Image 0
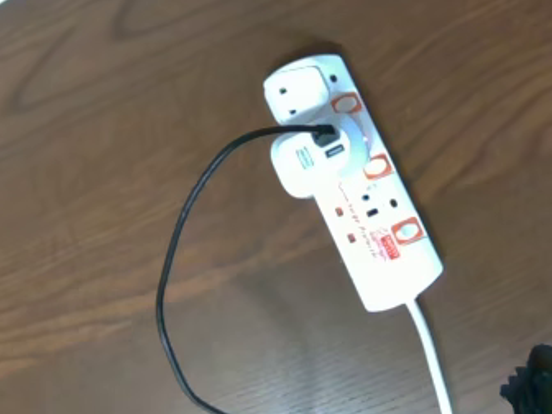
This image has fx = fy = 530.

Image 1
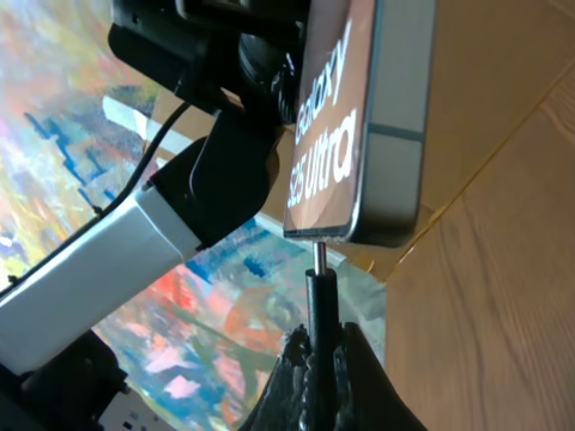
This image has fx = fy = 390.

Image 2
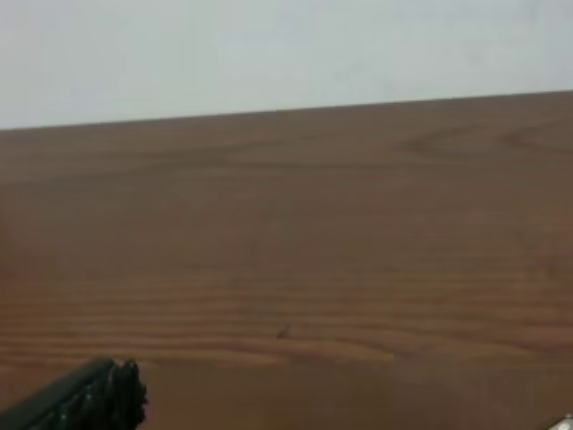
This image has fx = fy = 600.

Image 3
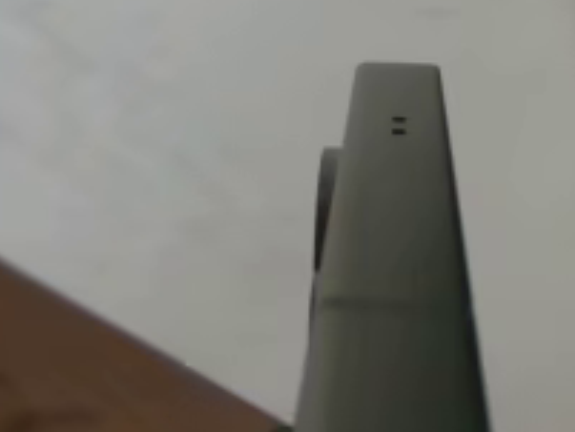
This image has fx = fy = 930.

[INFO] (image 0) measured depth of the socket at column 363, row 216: 41.7cm.
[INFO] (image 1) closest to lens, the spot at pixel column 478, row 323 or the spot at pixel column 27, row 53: The spot at pixel column 478, row 323.
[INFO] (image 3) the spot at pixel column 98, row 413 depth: 60.3cm.
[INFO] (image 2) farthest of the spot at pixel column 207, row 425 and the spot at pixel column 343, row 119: The spot at pixel column 343, row 119.
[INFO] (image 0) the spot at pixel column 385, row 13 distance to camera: 44.7cm.
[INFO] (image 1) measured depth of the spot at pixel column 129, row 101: 79.2cm.
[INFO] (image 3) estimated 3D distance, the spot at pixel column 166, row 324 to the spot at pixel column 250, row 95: 26.3cm.
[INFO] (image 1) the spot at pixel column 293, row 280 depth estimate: 94.3cm.
